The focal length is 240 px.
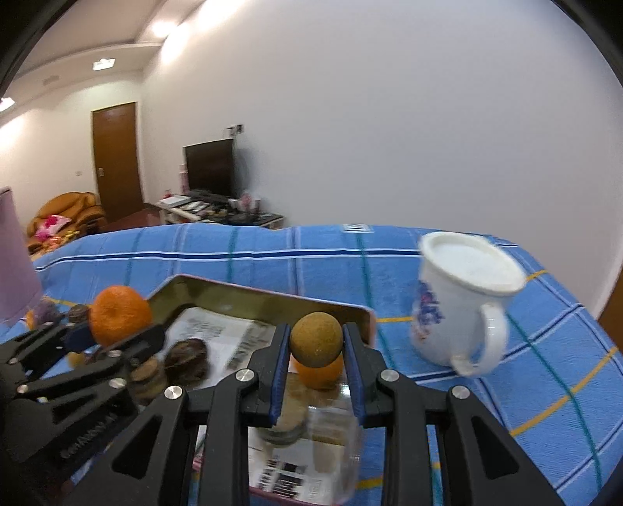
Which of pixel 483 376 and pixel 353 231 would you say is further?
pixel 353 231

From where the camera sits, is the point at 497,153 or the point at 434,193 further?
the point at 434,193

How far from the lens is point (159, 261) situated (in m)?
0.26

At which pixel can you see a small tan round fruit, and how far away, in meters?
[316, 339], 0.105 meters

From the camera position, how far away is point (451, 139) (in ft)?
2.62

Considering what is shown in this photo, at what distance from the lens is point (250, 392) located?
0.07m

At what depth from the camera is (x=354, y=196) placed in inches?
47.84

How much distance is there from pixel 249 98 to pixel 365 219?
1202 millimetres

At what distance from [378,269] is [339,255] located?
4.7 cm

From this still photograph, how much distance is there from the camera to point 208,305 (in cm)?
23.2

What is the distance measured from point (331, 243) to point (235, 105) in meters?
1.78

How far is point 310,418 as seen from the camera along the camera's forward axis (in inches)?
5.73

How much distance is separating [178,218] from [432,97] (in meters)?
2.09

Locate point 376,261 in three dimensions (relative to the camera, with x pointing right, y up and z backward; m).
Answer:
(0.071, 0.007, -0.267)

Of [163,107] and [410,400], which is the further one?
[163,107]

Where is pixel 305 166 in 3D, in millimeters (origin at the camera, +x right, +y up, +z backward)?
(-55, 599, -1320)

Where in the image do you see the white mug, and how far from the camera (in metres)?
(463, 304), 0.145 metres

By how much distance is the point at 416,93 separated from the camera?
0.79 metres

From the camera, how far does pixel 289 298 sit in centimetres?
19.9
